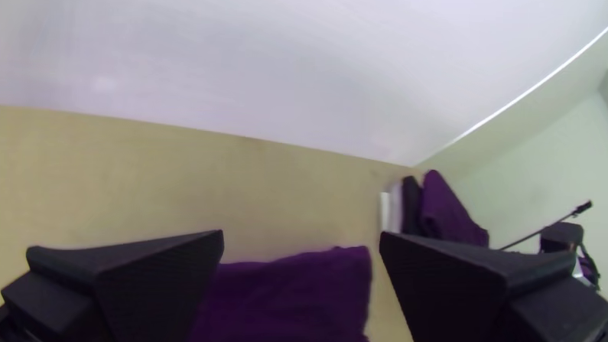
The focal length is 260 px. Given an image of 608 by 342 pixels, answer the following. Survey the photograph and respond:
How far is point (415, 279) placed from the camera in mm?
78

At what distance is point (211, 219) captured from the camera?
0.295m

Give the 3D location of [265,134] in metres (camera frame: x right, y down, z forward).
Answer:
(-0.089, -0.085, 0.606)

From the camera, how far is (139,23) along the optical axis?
0.271 meters

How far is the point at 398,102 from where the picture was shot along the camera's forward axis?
628 millimetres

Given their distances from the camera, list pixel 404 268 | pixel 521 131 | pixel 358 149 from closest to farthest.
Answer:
pixel 404 268 < pixel 358 149 < pixel 521 131

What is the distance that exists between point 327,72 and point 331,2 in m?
0.155

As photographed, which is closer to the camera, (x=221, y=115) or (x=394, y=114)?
(x=221, y=115)

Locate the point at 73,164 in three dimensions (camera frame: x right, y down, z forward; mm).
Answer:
(-252, -7, 206)

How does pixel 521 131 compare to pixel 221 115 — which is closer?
pixel 221 115

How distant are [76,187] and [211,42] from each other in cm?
27.7

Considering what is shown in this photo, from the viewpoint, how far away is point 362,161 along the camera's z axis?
0.575m

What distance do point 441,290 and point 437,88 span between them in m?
0.681

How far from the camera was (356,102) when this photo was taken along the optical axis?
59.0 centimetres

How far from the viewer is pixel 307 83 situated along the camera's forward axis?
0.491 meters

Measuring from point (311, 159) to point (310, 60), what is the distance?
0.584 ft

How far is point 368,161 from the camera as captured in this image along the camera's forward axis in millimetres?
590

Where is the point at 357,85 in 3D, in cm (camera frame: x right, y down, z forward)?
(11.4, -18.2, 53.4)

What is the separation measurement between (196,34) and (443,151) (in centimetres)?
108.0

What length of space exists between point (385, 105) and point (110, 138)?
23.33 inches

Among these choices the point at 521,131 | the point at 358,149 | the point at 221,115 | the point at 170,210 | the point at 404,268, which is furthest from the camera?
the point at 521,131

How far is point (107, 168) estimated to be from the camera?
0.234 meters

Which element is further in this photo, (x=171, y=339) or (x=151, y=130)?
(x=151, y=130)
